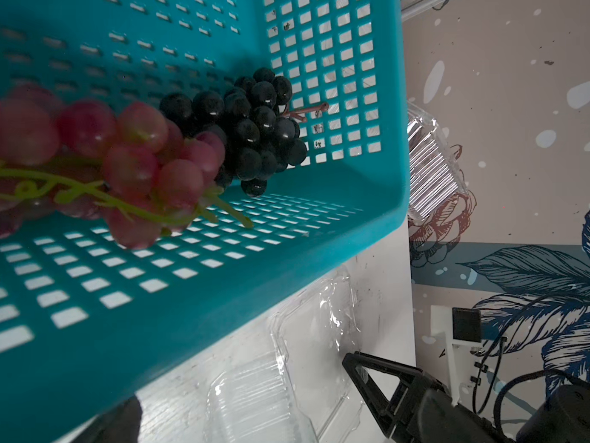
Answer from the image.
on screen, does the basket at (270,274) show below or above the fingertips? above
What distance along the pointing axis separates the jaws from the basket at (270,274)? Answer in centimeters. 1.9
